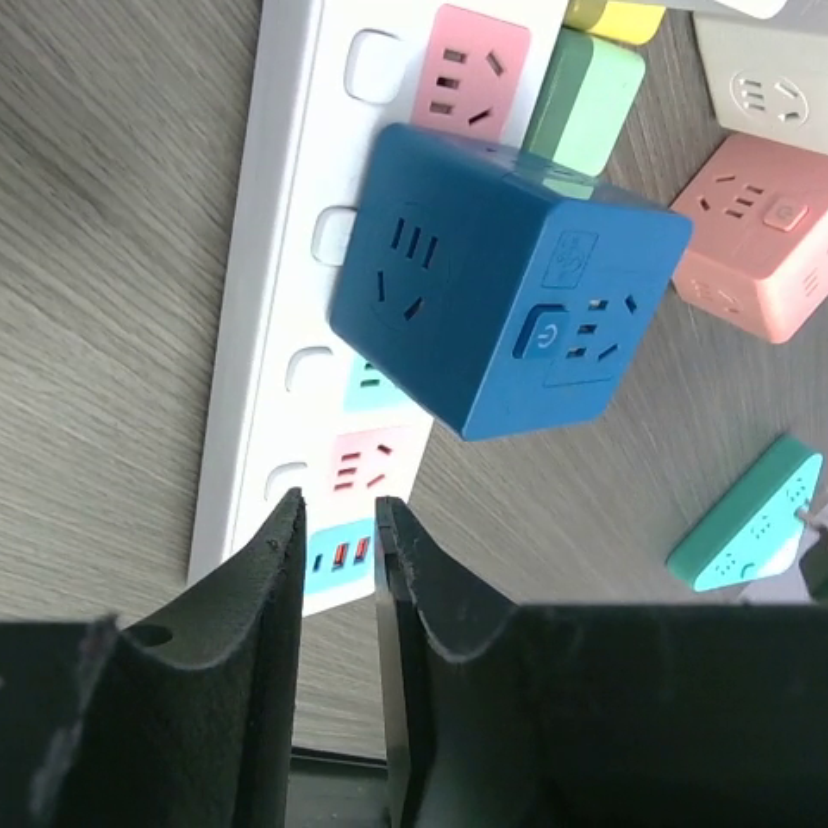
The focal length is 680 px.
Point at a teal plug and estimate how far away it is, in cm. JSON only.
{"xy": [746, 539], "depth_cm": 55.5}
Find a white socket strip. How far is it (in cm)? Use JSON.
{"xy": [340, 61], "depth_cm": 15.6}
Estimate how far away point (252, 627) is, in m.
0.075
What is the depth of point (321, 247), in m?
0.179
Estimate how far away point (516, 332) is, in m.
0.147
